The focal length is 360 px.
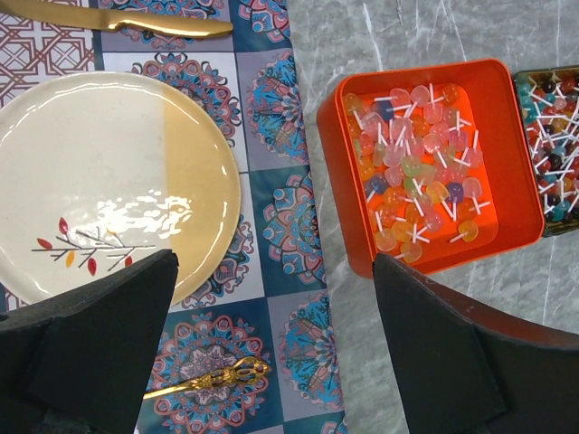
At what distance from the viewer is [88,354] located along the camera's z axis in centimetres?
8.6

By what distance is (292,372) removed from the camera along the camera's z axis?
0.326 meters

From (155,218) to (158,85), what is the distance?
115 mm

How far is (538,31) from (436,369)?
0.508 m

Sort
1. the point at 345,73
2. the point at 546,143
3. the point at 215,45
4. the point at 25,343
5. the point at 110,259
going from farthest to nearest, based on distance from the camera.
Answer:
the point at 546,143 → the point at 345,73 → the point at 215,45 → the point at 110,259 → the point at 25,343

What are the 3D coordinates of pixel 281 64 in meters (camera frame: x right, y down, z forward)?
(-0.006, -0.149, 0.339)

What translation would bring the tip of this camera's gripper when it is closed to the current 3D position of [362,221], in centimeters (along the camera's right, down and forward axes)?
(7.0, -1.5, 15.6)

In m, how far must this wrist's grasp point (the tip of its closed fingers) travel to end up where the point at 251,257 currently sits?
0.179

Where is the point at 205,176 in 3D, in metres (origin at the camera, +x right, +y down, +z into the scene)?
(-0.073, -0.038, 0.312)

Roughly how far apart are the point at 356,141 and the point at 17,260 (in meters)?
0.308

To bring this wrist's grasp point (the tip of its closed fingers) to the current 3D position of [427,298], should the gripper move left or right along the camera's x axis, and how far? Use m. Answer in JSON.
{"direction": "right", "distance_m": 0.043}

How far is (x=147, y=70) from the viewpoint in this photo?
1.029ft

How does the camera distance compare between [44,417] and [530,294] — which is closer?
[44,417]

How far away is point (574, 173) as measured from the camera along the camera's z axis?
1.329 feet

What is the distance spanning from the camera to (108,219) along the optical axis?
29.2 cm

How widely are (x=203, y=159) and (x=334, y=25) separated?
19.8 cm

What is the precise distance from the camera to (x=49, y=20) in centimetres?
29.6

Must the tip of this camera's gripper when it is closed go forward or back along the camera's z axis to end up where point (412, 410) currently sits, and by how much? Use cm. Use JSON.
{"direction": "back", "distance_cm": 4.4}

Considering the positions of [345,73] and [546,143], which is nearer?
[345,73]

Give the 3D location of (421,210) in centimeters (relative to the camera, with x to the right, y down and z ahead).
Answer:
(13.6, -0.9, 36.1)

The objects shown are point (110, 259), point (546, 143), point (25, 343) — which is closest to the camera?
point (25, 343)

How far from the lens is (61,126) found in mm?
287

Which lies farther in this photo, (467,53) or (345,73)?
(467,53)

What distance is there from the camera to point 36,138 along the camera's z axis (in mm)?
282

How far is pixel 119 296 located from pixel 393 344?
9.1 centimetres

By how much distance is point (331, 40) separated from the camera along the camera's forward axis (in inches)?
14.19
